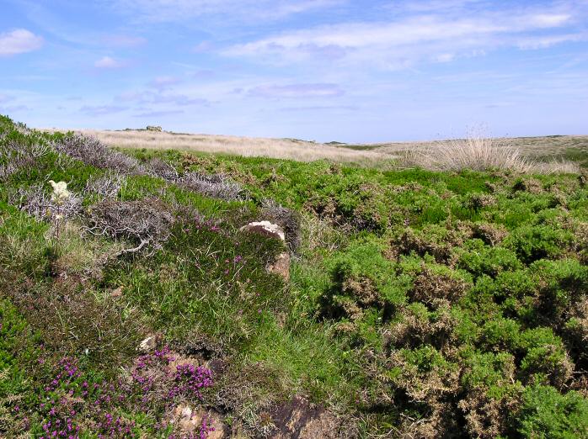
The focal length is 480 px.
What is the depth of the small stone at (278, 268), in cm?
608.6
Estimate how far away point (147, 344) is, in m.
4.32
